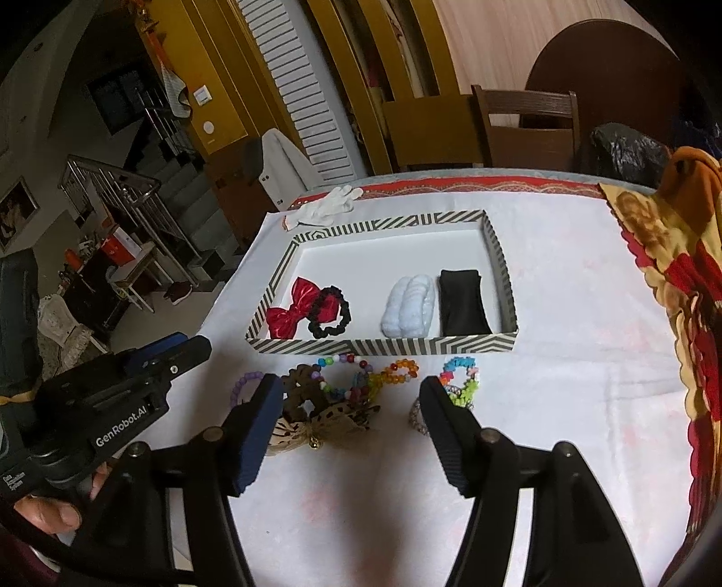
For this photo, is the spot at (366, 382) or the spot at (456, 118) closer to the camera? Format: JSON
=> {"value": "spot at (366, 382)"}
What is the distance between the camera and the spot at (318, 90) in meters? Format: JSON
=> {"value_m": 0.841}
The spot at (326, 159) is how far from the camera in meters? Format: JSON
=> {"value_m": 1.104}
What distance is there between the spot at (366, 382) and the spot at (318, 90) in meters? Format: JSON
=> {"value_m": 1.102}
